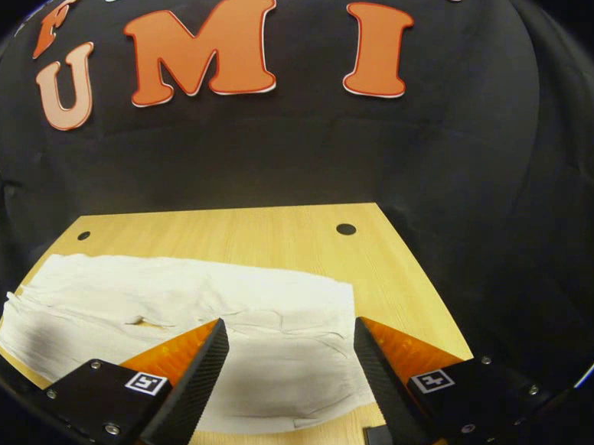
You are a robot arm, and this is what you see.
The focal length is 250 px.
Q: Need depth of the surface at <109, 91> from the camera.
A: 44.3 centimeters
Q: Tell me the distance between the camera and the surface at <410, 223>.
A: 82.7 centimeters
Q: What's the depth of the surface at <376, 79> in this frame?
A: 50.1 centimeters
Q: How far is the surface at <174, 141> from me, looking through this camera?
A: 59.4 centimeters
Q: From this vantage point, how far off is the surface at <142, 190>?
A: 68.9 centimeters
